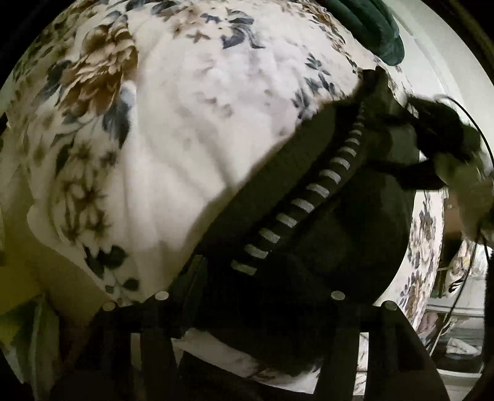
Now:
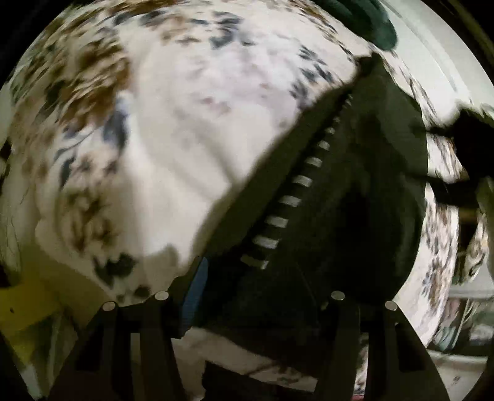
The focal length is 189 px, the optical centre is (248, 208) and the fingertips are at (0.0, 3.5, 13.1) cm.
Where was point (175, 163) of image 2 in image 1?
[175, 160]
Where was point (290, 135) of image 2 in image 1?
[288, 144]
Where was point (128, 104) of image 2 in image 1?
[132, 95]
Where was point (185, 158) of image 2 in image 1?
[184, 156]
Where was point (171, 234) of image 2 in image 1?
[164, 230]
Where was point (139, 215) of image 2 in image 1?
[134, 208]
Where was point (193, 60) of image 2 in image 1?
[202, 58]
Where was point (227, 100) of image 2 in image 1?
[230, 103]
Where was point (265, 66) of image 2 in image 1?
[272, 72]
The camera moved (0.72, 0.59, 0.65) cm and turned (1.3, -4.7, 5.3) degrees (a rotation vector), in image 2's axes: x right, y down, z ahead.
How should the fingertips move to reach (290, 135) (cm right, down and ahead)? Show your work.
Same point in image 1: (288, 144)
Lens distortion: small
Without the rotation = (288, 144) rotated by (-1.3, 4.7, -5.3) degrees = (298, 143)
Disparity in x = 298 - 290 = 8 px, too small to triangulate
Depth ≈ 16.0 cm
Right of the camera ≈ 3.9 cm
Down from the camera ≈ -6.7 cm
From the fingertips = (right, down, depth) - fingertips = (3.9, -6.7, 16.0) - (0.0, 3.5, 13.1) = (3.9, -10.2, 2.9) cm
Would closing now pinch that exact spot? no
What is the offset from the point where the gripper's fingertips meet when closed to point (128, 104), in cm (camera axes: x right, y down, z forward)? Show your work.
Same point in image 1: (132, 95)
Lens distortion: too large to triangulate
Depth ≈ 13.1 cm
Right of the camera ≈ -11.2 cm
Down from the camera ≈ -9.8 cm
From the fingertips = (right, down, depth) - fingertips = (-11.2, -9.8, 13.1) - (0.0, 3.5, 13.1) = (-11.2, -13.3, 0.0) cm
Would closing now pinch that exact spot? no
